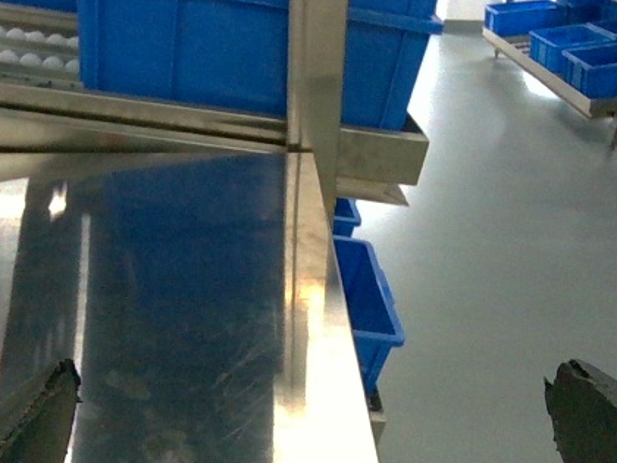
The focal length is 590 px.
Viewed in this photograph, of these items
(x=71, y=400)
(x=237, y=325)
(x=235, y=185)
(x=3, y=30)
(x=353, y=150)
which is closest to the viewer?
(x=71, y=400)

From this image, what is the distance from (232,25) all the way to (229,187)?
0.776ft

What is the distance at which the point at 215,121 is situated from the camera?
2.556 ft

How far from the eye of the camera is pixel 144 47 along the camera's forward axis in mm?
771

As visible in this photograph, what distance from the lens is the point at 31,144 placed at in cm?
73.7

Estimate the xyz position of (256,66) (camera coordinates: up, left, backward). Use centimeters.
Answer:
(22.0, 7.1, -78.7)

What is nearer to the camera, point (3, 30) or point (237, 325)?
point (237, 325)

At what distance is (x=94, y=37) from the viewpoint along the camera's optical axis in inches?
30.01

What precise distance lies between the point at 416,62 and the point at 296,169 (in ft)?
0.761

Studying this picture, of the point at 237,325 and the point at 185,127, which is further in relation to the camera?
the point at 185,127

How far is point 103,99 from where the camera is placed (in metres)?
0.751

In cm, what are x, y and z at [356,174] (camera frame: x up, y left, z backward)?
(8.0, -6.6, -83.8)

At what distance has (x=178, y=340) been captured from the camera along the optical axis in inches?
16.73

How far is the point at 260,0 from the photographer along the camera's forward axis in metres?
0.737

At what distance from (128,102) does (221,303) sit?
403 mm

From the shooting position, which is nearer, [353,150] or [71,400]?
[71,400]

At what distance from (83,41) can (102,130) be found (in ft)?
0.424

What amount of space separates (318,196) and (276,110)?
0.718ft

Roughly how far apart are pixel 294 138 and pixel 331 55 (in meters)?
0.112

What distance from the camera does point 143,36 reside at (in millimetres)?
763

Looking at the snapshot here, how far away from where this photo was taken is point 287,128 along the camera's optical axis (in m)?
0.750

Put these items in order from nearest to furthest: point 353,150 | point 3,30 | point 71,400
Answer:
point 71,400
point 353,150
point 3,30

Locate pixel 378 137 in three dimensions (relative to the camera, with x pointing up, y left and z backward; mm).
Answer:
(128, -94, -816)
